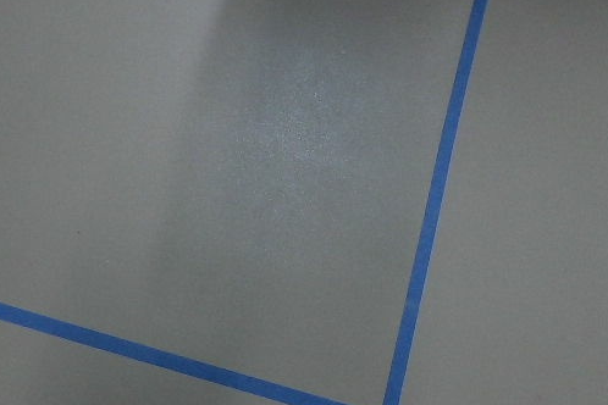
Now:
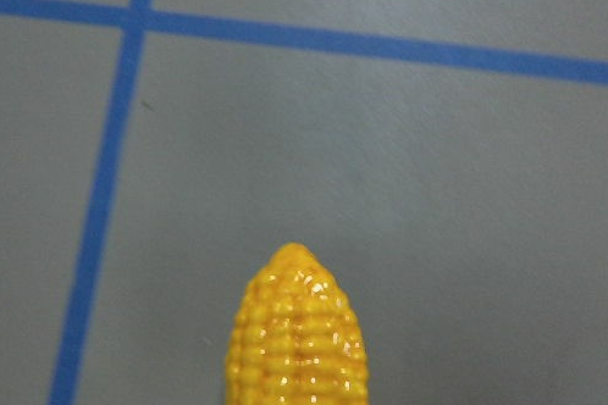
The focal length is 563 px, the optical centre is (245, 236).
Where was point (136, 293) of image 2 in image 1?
out of view
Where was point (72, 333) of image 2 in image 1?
out of view
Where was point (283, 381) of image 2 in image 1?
out of view
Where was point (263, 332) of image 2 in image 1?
out of view
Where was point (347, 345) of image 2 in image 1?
out of view
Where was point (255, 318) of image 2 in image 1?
out of view
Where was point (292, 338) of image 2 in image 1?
out of view
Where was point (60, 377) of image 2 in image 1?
out of view
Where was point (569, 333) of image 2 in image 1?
out of view
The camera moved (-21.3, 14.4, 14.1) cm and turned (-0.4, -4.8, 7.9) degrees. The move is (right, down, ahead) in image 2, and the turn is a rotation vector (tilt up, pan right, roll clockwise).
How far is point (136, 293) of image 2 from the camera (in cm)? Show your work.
Match in image 1: out of view, so can't triangulate
Depth by eye ~ 21.5 cm
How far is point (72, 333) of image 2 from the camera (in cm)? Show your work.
Match in image 1: out of view, so can't triangulate
Depth by eye ~ 21.3 cm
